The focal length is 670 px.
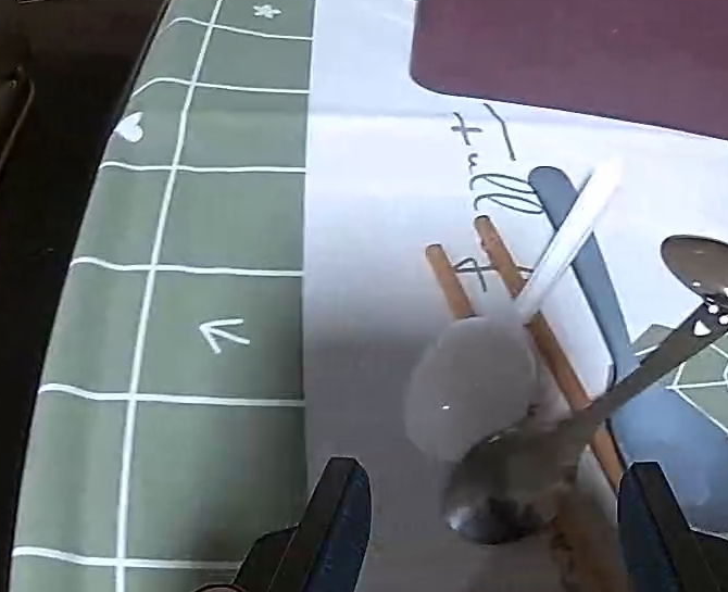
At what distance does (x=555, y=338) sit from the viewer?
8.08 inches

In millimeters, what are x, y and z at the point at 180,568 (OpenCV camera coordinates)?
(-48, 67, 154)

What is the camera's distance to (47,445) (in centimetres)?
16.7

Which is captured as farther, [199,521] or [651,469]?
[199,521]

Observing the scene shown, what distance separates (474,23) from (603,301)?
123mm

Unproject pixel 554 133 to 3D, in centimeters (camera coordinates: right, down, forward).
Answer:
(7.9, -7.0, 26.9)

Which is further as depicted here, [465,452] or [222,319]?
[222,319]

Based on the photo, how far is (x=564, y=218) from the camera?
236 millimetres

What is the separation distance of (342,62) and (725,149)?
0.603 feet

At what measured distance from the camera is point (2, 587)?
14.3 cm

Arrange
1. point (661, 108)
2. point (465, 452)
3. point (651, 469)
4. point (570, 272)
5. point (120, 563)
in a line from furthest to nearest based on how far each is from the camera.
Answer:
point (661, 108), point (570, 272), point (465, 452), point (120, 563), point (651, 469)

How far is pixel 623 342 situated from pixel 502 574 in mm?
89

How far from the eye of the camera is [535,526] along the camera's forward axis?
0.544 ft

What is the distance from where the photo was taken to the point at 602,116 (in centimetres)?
27.9

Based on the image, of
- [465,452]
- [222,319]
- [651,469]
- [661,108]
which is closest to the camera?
[651,469]

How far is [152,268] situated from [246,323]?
0.038 m

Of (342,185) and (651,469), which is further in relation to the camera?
(342,185)

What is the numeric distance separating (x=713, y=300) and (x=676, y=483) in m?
0.083

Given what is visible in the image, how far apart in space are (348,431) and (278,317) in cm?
4.3

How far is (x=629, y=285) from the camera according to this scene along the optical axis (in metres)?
0.221

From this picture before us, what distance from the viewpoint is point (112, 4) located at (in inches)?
12.39

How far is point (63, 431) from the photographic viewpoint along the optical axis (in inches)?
6.71

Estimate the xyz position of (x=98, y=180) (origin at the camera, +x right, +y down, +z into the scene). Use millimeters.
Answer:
(-99, -42, 231)
